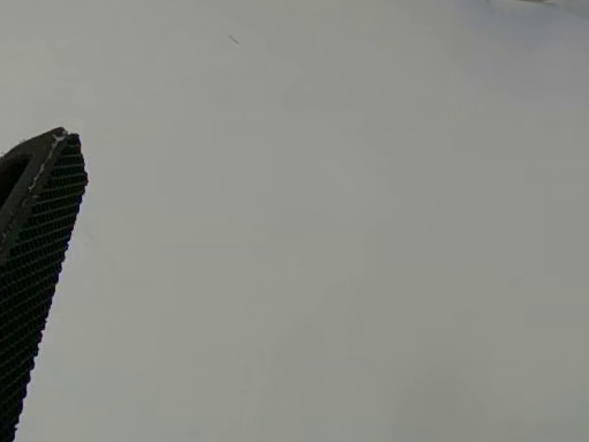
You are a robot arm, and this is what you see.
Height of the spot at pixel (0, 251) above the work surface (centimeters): 14
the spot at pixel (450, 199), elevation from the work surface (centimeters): 0
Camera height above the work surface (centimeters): 21
